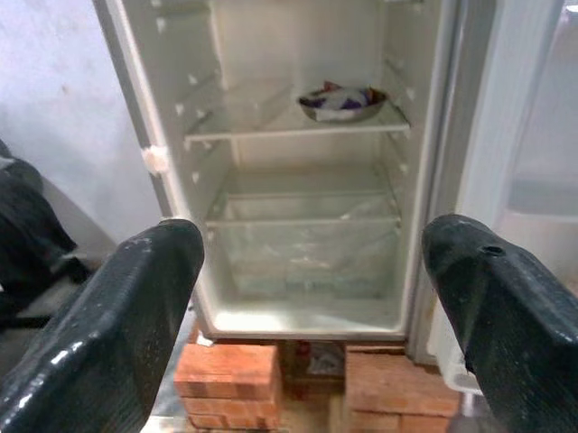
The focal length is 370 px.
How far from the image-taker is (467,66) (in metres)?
0.43

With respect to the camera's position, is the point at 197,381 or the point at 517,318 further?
the point at 197,381

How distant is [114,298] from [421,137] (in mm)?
524

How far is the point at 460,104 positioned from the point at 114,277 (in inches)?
19.00

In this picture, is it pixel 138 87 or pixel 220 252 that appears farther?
pixel 220 252

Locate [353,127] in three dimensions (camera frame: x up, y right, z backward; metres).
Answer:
(0.149, 0.103, -0.611)

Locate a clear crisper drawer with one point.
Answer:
(302, 244)

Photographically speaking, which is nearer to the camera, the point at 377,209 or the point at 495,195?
the point at 495,195

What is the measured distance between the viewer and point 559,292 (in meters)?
0.06

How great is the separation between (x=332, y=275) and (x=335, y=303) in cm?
6.9

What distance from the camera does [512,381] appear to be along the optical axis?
0.218ft

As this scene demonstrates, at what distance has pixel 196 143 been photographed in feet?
2.28

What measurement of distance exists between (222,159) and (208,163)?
95 millimetres

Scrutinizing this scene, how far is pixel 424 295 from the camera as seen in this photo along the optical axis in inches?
24.75

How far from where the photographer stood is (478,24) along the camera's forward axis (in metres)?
0.41

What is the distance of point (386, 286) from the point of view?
81.1cm

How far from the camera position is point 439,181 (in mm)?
519

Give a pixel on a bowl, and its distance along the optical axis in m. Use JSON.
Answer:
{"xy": [342, 101], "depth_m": 0.625}

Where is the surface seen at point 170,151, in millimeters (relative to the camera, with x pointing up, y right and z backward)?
(107, -197, -594)
